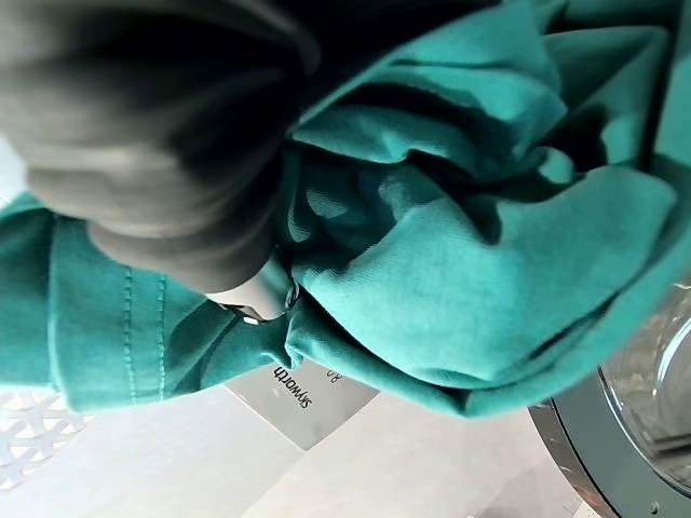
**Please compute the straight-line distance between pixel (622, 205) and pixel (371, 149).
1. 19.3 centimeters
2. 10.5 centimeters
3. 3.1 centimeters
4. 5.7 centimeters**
4

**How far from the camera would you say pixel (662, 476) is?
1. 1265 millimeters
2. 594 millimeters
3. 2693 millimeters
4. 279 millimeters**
4

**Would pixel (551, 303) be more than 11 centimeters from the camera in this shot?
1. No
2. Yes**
1

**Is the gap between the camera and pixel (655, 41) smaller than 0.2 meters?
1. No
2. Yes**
2

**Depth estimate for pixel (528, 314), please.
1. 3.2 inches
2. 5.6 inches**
1

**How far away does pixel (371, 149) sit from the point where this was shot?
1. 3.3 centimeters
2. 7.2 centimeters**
2

